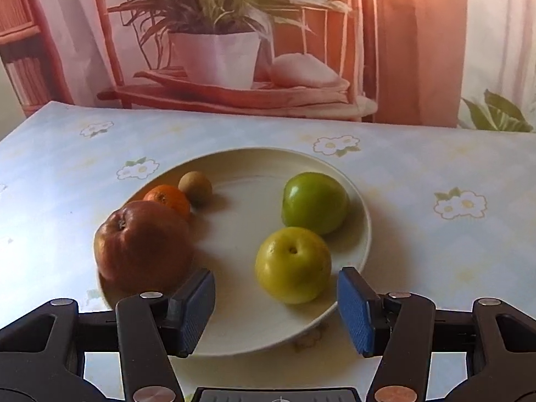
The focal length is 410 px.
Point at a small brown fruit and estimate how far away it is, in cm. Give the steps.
Pixel: (194, 187)
Edges: (185, 174), (208, 202)
Size in the image = √((208 − 185)² + (202 − 174)²) = 36 px
Real size ≈ 3.0 cm
Distance from the camera = focal length × real size ÷ size in the image = 410 × 3.0 ÷ 36 = 34.2 cm
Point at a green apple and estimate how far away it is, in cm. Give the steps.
Pixel: (314, 201)
Edges: (282, 194), (349, 212)
Size in the image = √((349 − 282)² + (212 − 194)²) = 69 px
Real size ≈ 4.8 cm
Distance from the camera = focal length × real size ÷ size in the image = 410 × 4.8 ÷ 69 = 28.5 cm
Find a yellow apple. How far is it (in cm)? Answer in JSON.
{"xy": [292, 264], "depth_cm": 22.8}
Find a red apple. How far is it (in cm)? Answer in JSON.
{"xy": [143, 246], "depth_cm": 24.3}
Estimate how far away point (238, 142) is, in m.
0.419
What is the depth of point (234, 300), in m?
0.260
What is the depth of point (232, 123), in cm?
45.4
